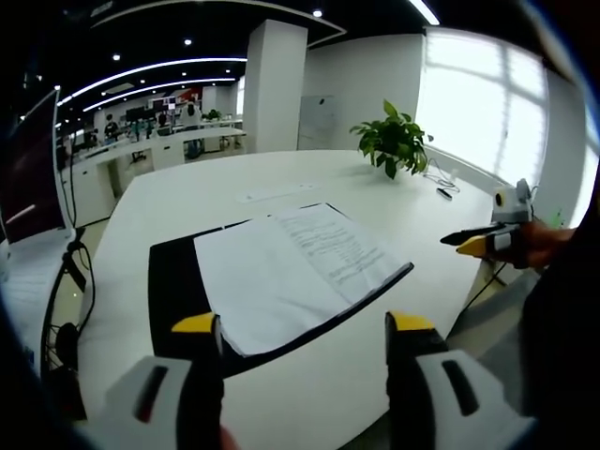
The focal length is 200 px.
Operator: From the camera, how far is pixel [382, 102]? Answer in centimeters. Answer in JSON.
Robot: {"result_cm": 221.2}
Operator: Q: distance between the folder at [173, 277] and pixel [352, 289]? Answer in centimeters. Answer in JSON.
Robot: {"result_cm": 31.6}
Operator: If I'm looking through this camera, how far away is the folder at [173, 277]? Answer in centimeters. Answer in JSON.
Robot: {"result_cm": 29.5}
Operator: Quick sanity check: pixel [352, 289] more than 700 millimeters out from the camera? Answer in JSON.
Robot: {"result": false}
